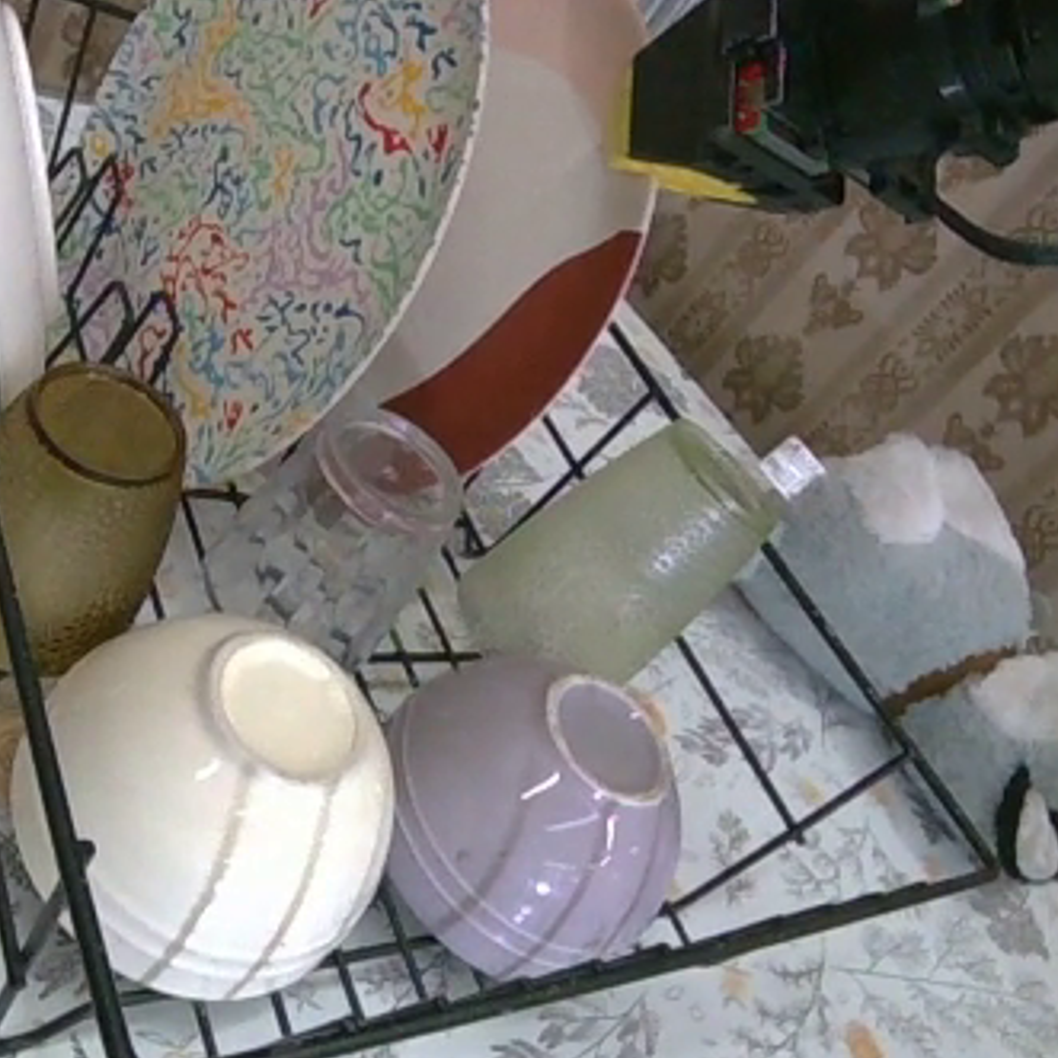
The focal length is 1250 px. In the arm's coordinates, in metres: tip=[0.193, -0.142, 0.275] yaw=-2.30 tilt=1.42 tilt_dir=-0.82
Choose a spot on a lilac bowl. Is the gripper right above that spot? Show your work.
Lilac bowl: pixel (535, 851)
Going straight down, the gripper lands: below the image
Offset right in the image ≈ 0.155 m
Offset up in the image ≈ 0.181 m
Image right, in the arm's axes = (cos(yaw), sin(yaw)) = (cos(-2.30), sin(-2.30)) = (-0.666, -0.746)
Image up, in the arm's axes = (-sin(yaw), cos(yaw)) = (0.746, -0.666)
Move = offset right · image right + offset up · image up = 0.155 · (-0.666, -0.746) + 0.181 · (0.746, -0.666) = (0.032, -0.236) m
New position = tip + move = (0.193, -0.142) + (0.032, -0.236) = (0.225, -0.378) m
Length of the move = √(0.032² + (-0.236)²) = 0.238 m
Lined up (within 0.02 m)? 0.238 ≥ 0.02, so no
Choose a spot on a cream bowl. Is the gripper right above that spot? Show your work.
Cream bowl: pixel (222, 749)
Going straight down, the gripper lands: below the image
Offset right in the image ≈ 0.044 m
Offset up in the image ≈ 0.163 m
Image right, in the arm's axes = (cos(yaw), sin(yaw)) = (cos(-2.30), sin(-2.30)) = (-0.666, -0.746)
Image up, in the arm's axes = (-sin(yaw), cos(yaw)) = (0.746, -0.666)
Move = offset right · image right + offset up · image up = 0.044 · (-0.666, -0.746) + 0.163 · (0.746, -0.666) = (0.092, -0.141) m
New position = tip + move = (0.193, -0.142) + (0.092, -0.141) = (0.285, -0.283) m
Length of the move = √(0.092² + (-0.141)²) = 0.168 m
Lined up (within 0.02 m)? 0.168 ≥ 0.02, so no
